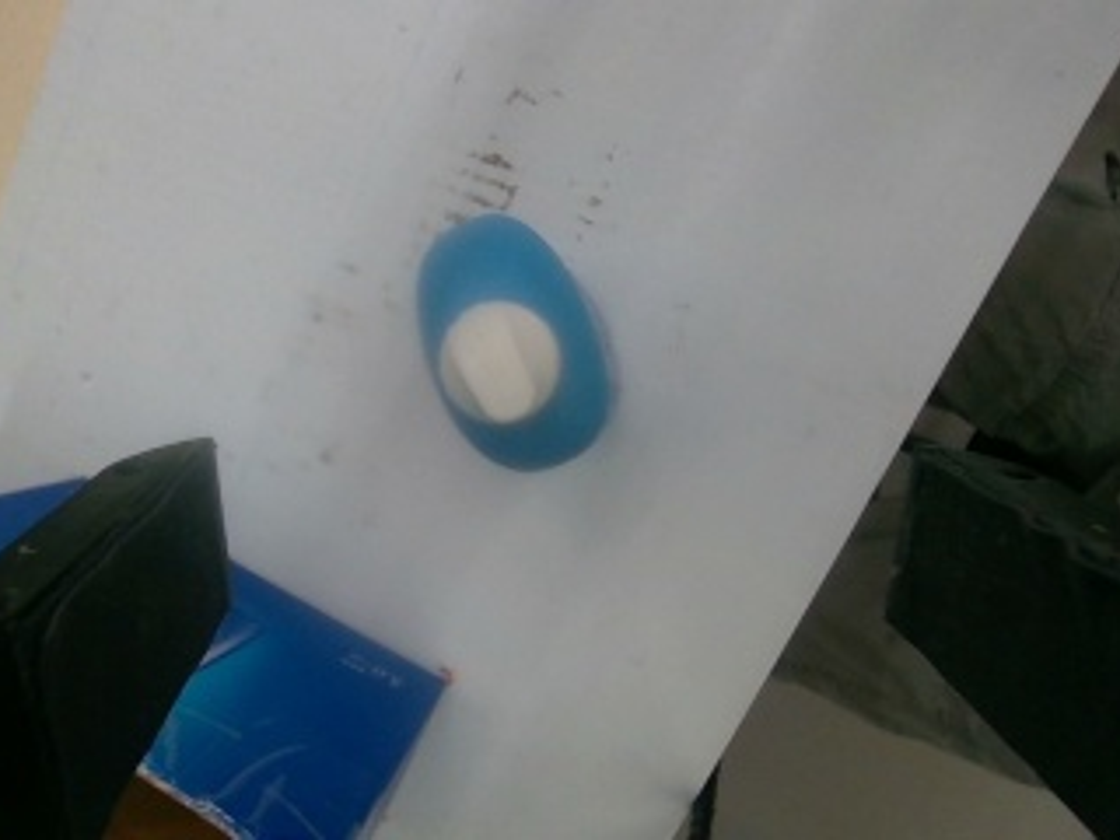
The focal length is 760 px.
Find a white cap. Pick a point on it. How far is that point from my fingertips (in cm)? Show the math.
Where the fingertips would meet: at (549, 464), depth ≈ 11.2 cm
White cap: at (498, 355), depth ≈ 19.9 cm
Ahead = object depth − fingertip depth = 19.9 − 11.2 = 8.7 cm
Right of the fingertips ≈ -0.5 cm
Down from the fingertips ≈ -2.3 cm
Straight-line distance = √(ahead² + right² + down²) = √(8.7² + (-0.5)² + (-2.3)²) = 9.0 cm
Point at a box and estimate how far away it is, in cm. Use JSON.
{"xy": [274, 761], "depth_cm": 29.6}
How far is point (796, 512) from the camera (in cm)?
37.1
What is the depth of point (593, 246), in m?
0.380
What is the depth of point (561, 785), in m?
0.405
